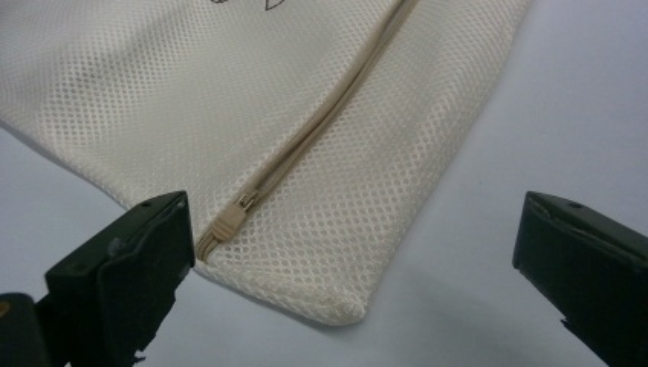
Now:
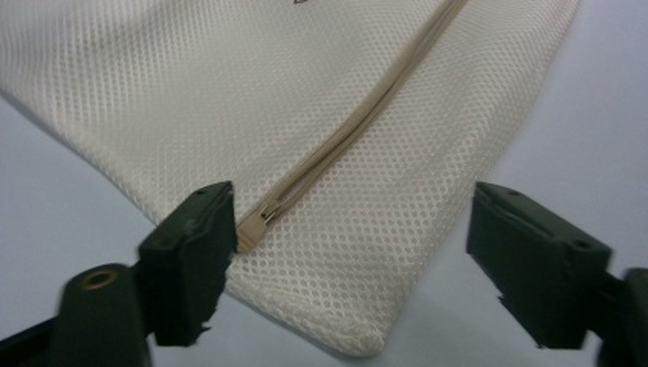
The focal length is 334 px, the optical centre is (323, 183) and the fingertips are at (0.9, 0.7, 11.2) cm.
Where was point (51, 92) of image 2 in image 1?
[50, 122]
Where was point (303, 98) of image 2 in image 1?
[278, 94]
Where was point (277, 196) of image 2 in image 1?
[255, 185]
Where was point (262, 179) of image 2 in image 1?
[239, 172]
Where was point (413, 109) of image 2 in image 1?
[384, 87]
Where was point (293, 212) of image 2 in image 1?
[272, 198]
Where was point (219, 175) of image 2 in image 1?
[202, 173]
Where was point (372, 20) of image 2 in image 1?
[339, 12]
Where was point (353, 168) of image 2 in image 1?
[328, 151]
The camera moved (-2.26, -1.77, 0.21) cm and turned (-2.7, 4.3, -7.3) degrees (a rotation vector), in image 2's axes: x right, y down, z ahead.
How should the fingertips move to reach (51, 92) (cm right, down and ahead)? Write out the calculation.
Match in image 1: (50, 122)
Lens distortion: small
With the camera's turn undone = (50, 122) rotated by (2.7, -4.3, 7.3) degrees = (14, 62)
Parallax in x = 14 - 51 = -37 px
Pixels from centre = 14 - 323 = -309 px
Depth = (focal length · move right - pixels from centre · move ahead) / parallax = (334 · (-2.26) - (-309) · 0.21) / (-37) = (-754.84 - (-64.89)) / (-37) = -689.95 / (-37) = 18.6 cm
Right of the camera ≈ -15.4 cm
Down from the camera ≈ -5.1 cm
Offset = (right, down, depth) - fingertips = (-15.4, -5.1, 18.6) - (0.9, 0.7, 11.2) = (-16.3, -5.8, 7.4) cm
Would closing now pinch that exact spot? no
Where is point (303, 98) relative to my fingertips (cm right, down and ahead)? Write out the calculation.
Match in image 1: (278, 94)
Lens distortion: small
With the camera's turn undone = (278, 94) rotated by (2.7, -4.3, 7.3) degrees = (264, 69)
Parallax in x = 264 - 303 = -39 px
Pixels from centre = 264 - 323 = -59 px
Depth = (focal length · move right - pixels from centre · move ahead) / parallax = (334 · (-2.26) - (-59) · 0.21) / (-39) = (-754.84 - (-12.39)) / (-39) = -742.45 / (-39) = 19.0 cm
Right of the camera = (x - centre x) · depth / focal length = (303 - 323) · 19.0 / 334 = -1.1 cm
Down from the camera = (y - centre y) · depth / focal length = (98 - 183) · 19.0 / 334 = -4.8 cm
Offset = (right, down, depth) - fingertips = (-1.1, -4.8, 19.0) - (0.9, 0.7, 11.2) = (-2.0, -5.5, 7.8) cm
Would closing now pinch that exact spot? no
